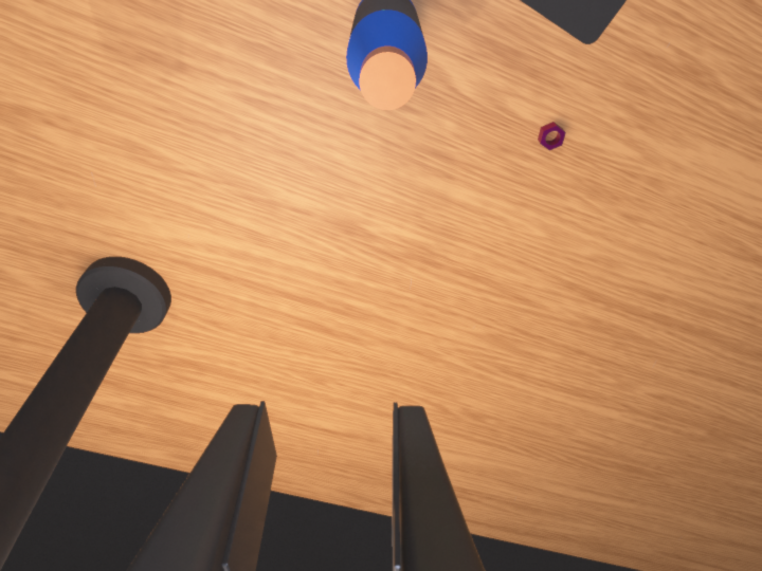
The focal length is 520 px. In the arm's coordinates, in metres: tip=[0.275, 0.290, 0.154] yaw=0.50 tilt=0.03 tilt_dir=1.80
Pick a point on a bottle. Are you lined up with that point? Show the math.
Bottle: at (386, 52)
Spot straight below the gripper: (364, 82)
Gap right in the picture ≈ 0.012 m
Gap up in the picture ≈ 0.015 m
Picture right, in the arm's axes = (cos(yaw), sin(yaw)) = (cos(0.50), sin(0.50)) = (0.878, 0.479)
Picture up, in the arm's axes = (-sin(yaw), cos(yaw)) = (-0.479, 0.878)
Move = gap right × picture right + gap up × picture up = 0.012 × (0.878, 0.479) + 0.015 × (-0.479, 0.878) = (0.003, 0.019) m
New position = tip + move = (0.275, 0.290) + (0.003, 0.019) = (0.278, 0.309) m
Distance to move = √(0.003² + 0.019²) = 0.019 m
Lined up (within 0.02 m)? 0.019 < 0.02, so yes
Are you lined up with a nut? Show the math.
Nut: at (554, 142)
Spot straight below the gripper: (364, 82)
Gap right in the picture ≈ 0.156 m
Gap up in the picture ≈ -0.091 m
Picture right, in the arm's axes = (cos(yaw), sin(yaw)) = (cos(0.50), sin(0.50)) = (0.878, 0.479)
Picture up, in the arm's axes = (-sin(yaw), cos(yaw)) = (-0.479, 0.878)
Move = gap right × picture right + gap up × picture up = 0.156 × (0.878, 0.479) + (-0.091) × (-0.479, 0.878) = (0.181, -0.005) m
New position = tip + move = (0.275, 0.290) + (0.181, -0.005) = (0.456, 0.285) m
Distance to move = √(0.181² + (-0.005)²) = 0.181 m
Lined up (within 0.02 m)? 0.181 ≥ 0.02, so no
